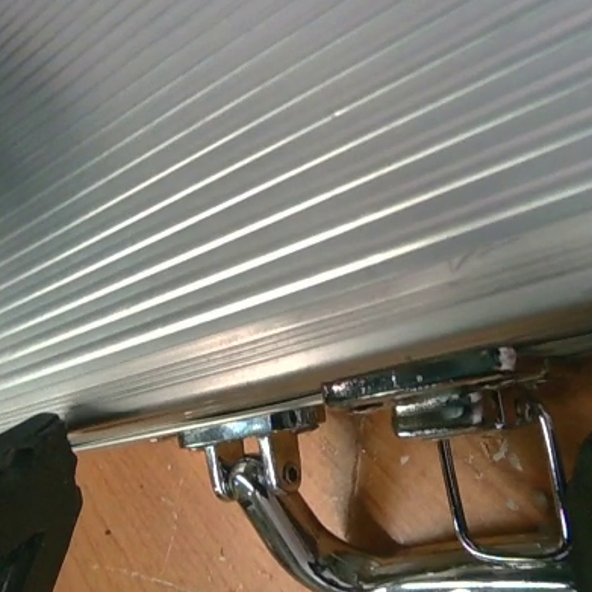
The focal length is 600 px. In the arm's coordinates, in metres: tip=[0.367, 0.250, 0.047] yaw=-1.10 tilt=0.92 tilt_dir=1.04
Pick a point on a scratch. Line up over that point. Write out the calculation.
Scratch: pixel (126, 573)
Spot straight below the gripper: (429, 435)
Gap right in the picture ≈ -0.099 m
Gap up in the picture ≈ -0.042 m
Picture right, in the arm's axes = (cos(yaw), sin(yaw)) = (cos(-1.10), sin(-1.10)) = (0.454, -0.891)
Picture up, in the arm's axes = (-sin(yaw), cos(yaw)) = (0.891, 0.454)
Move = gap right × picture right + gap up × picture up = -0.099 × (0.454, -0.891) + (-0.042) × (0.891, 0.454) = (-0.082, 0.069) m
New position = tip + move = (0.367, 0.250) + (-0.082, 0.069) = (0.285, 0.319) m
Distance to move = √((-0.082)² + 0.069²) = 0.107 m
Already lined up (within 0.02 m)? 0.107 ≥ 0.02, so no
